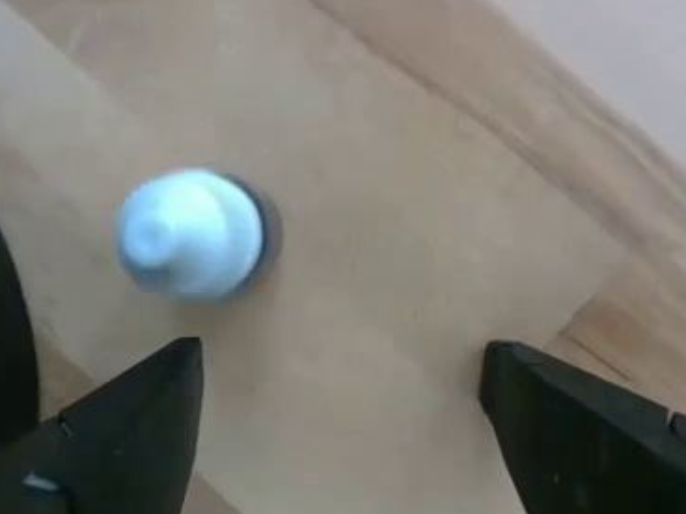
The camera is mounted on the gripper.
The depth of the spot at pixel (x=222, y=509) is 11.4 cm.
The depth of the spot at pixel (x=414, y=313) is 11.1 cm.
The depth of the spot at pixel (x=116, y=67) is 11.0 cm.
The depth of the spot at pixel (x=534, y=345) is 11.1 cm.
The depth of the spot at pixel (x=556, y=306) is 11.0 cm.
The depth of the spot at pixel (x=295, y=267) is 11.1 cm.
